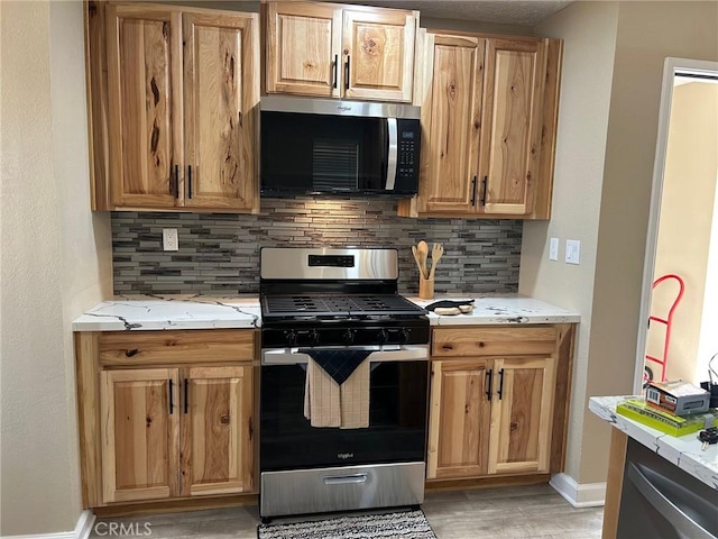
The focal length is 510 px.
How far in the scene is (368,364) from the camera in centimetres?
235

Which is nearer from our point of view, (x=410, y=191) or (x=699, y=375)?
(x=410, y=191)

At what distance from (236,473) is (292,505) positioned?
0.99 feet

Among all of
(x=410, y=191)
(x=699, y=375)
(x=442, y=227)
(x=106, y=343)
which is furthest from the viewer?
(x=699, y=375)

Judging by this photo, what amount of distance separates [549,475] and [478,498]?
17.0 inches

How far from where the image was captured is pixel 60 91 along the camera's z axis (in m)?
2.03

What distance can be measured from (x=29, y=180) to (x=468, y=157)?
201 cm

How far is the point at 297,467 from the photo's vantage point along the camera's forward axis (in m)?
2.39

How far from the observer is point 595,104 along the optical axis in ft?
8.09

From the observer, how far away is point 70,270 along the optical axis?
213cm

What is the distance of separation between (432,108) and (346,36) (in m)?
0.56

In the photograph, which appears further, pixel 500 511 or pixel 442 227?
pixel 442 227

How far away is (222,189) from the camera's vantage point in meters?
2.52

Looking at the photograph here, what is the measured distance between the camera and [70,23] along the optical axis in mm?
2127

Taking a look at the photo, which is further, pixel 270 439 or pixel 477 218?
pixel 477 218

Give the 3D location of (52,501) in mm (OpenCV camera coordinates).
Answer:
(-1279, 966, 2141)

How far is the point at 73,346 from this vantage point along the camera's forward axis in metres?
2.15

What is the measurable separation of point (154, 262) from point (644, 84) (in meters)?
2.59

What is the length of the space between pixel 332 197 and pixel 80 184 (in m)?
1.23

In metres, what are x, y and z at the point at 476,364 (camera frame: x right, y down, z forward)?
(0.58, 0.47, 2.54)

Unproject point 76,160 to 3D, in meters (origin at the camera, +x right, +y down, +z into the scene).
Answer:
(-1.21, -0.47, 2.20)

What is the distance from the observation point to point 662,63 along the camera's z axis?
238 centimetres

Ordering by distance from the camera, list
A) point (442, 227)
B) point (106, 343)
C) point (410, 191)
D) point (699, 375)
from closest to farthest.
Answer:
point (106, 343)
point (410, 191)
point (442, 227)
point (699, 375)
